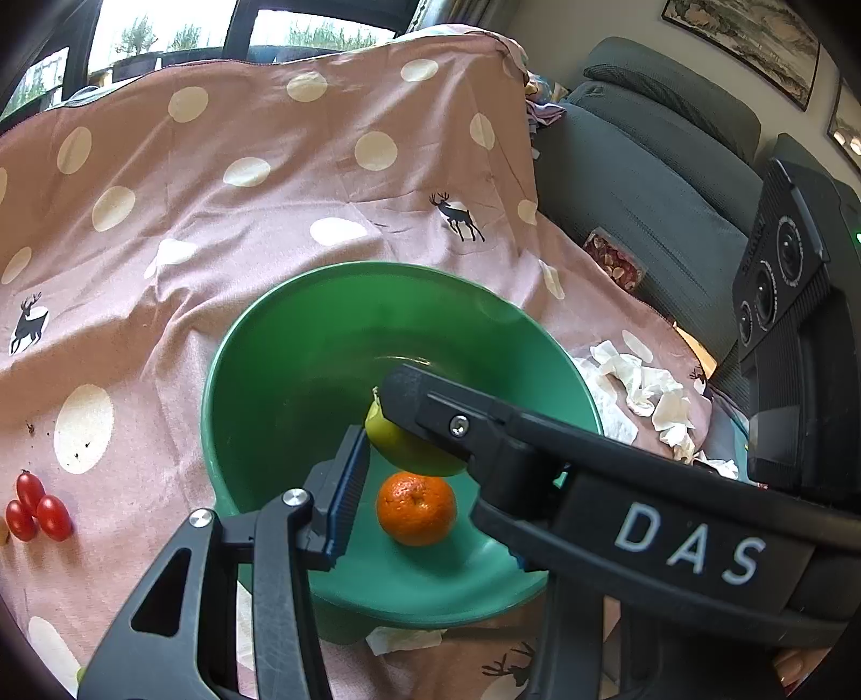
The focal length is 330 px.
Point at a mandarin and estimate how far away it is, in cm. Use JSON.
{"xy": [417, 509], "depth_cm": 14.7}
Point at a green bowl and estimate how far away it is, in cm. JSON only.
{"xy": [294, 372], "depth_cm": 19.8}
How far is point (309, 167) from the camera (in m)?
0.399
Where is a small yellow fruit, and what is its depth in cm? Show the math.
Position in the image: (404, 450)
Opposite edges: (367, 413), (443, 476)
Size in the image = √((443 − 367)² + (476 − 413)²) = 99 px
True size ≈ 3.5 cm
Distance = focal length × true size / size in the image = 330 × 3.5 / 99 = 11.7 cm
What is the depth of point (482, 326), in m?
0.233
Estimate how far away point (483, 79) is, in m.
0.430
